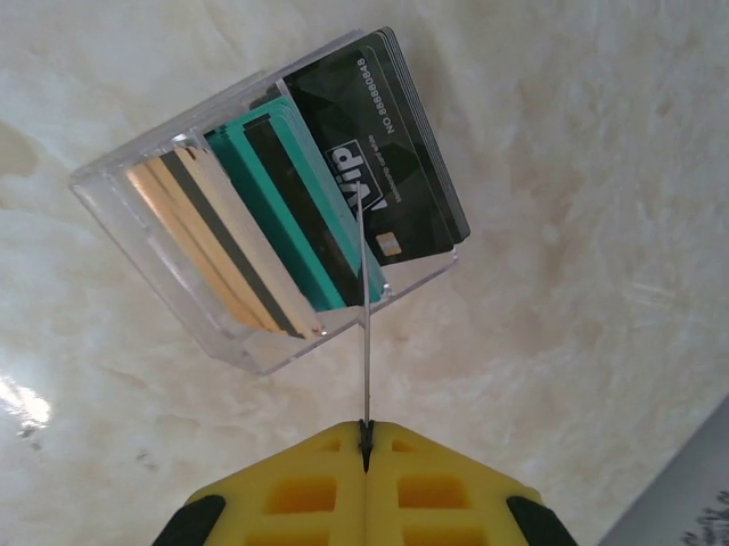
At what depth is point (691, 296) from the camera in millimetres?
413

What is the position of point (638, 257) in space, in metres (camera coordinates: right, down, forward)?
(0.222, -0.016, 0.360)

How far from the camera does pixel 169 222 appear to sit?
0.623ft

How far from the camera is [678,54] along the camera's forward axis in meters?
0.314

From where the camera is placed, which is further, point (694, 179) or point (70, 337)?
point (694, 179)

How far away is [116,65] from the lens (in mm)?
178

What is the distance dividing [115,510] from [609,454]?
42.0cm

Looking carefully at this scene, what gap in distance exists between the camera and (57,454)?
0.210 meters

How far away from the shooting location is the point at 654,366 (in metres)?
0.419

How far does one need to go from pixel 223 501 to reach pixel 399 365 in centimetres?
22.7

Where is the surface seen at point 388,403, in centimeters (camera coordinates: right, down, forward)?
(1.6, 8.1, 29.0)

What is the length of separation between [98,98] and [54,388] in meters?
0.129

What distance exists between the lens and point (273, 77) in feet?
0.509

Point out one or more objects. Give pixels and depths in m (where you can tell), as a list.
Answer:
- pale marbled desk (570, 286): 0.333 m
- thin card (336, 253): 0.182 m
- clear box (263, 356)

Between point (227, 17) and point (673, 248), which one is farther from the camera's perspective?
point (673, 248)

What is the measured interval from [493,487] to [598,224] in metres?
0.312

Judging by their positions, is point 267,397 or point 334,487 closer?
point 334,487

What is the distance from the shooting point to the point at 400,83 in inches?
6.02
